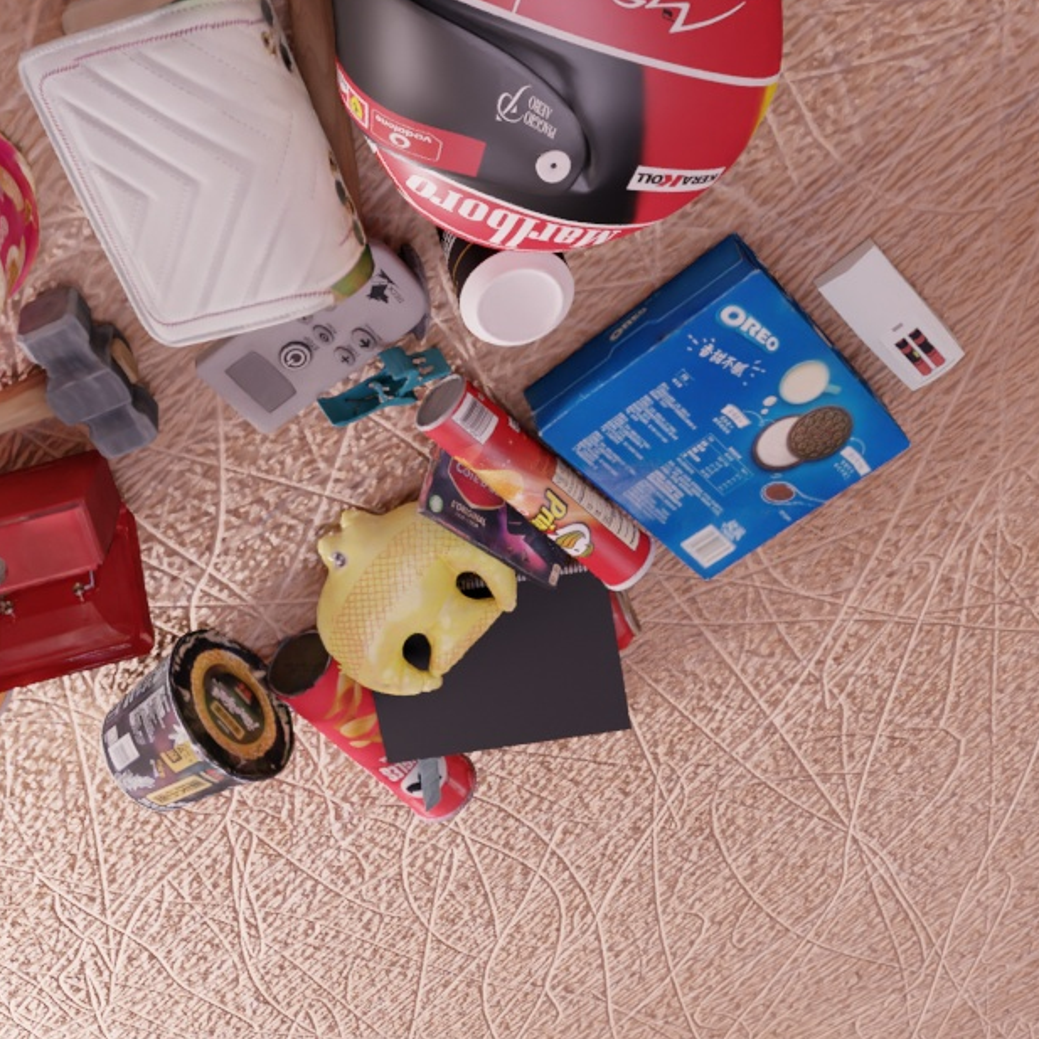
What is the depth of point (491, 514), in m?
1.183
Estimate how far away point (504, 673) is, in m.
1.264
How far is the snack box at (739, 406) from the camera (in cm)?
116.5
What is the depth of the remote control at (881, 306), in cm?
114.4
